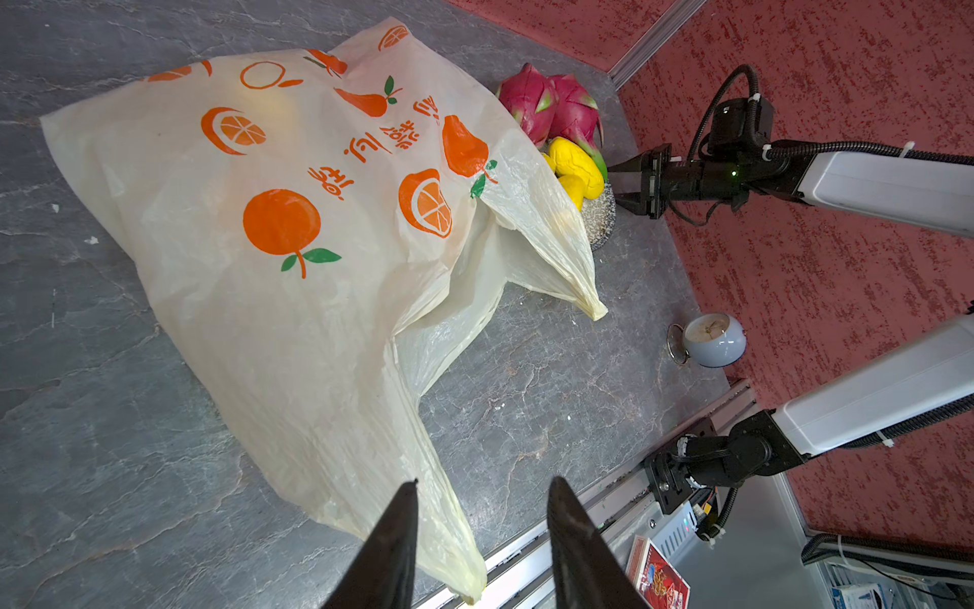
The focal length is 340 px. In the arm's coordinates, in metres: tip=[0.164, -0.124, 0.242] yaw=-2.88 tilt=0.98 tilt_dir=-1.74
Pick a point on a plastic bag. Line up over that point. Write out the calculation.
Plastic bag: at (294, 238)
Spot straight below the gripper: (332, 467)
Offset right in the image: about -0.059 m
Offset up in the image: about 0.123 m
Image right, in the arm's axes = (cos(yaw), sin(yaw)) = (cos(-2.88), sin(-2.88)) = (-0.966, -0.259)
Image up, in the arm's axes = (-sin(yaw), cos(yaw)) = (0.259, -0.966)
Move = offset right * image right + offset up * image up = -0.059 * (-0.966, -0.259) + 0.123 * (0.259, -0.966) = (0.089, -0.104) m
Goal = tip + move = (0.164, -0.124) + (0.089, -0.104) = (0.253, -0.228) m
Length of the move = sqrt(0.089^2 + (-0.104)^2) = 0.137 m
Lined up before moving (within 0.02 m)? 0.137 >= 0.02, so no
